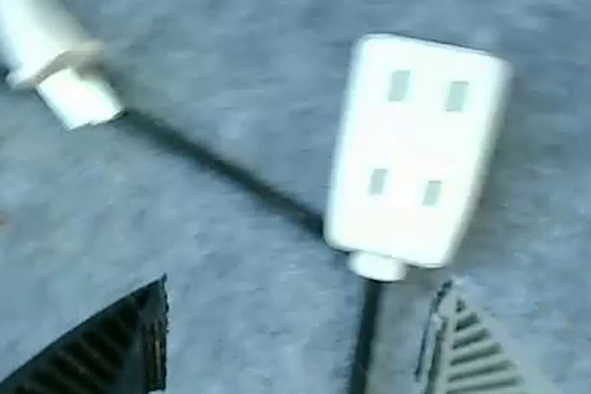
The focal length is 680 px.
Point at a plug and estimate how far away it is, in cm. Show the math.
Location: (426, 101)
Endpoints: (393, 281), (436, 43)
Size in the image = √((436 - 393)² + (281 - 43)²) = 242 px
Real size ≈ 5.7 cm
Distance = focal length · real size / size in the image = 680 · 5.7 / 242 = 16.0 cm
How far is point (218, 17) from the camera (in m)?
0.16
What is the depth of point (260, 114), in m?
0.17
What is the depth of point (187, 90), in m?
0.17
